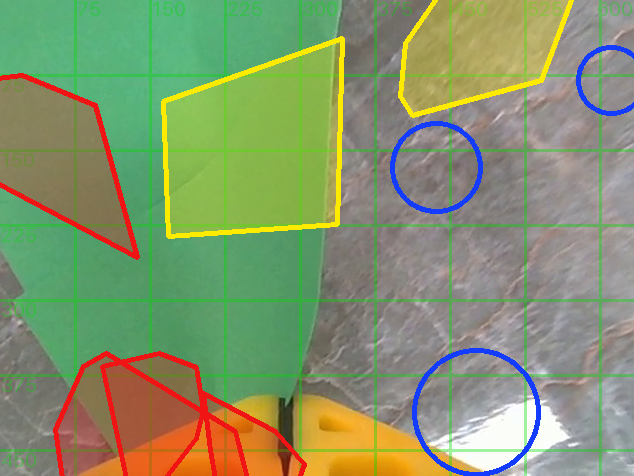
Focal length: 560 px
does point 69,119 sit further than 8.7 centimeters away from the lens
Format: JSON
{"estimate": true}
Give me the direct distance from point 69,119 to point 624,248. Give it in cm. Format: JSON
{"estimate_cm": 12.2}
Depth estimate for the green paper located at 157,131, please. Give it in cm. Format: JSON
{"estimate_cm": 11.2}
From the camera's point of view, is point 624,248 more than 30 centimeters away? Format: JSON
{"estimate": false}
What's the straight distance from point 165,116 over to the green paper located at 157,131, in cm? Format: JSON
{"estimate_cm": 0.4}
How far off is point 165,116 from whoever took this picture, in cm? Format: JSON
{"estimate_cm": 11.2}
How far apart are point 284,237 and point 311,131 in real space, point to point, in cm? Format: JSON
{"estimate_cm": 2.3}
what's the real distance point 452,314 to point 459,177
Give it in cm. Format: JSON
{"estimate_cm": 2.9}
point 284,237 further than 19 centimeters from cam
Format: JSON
{"estimate": false}
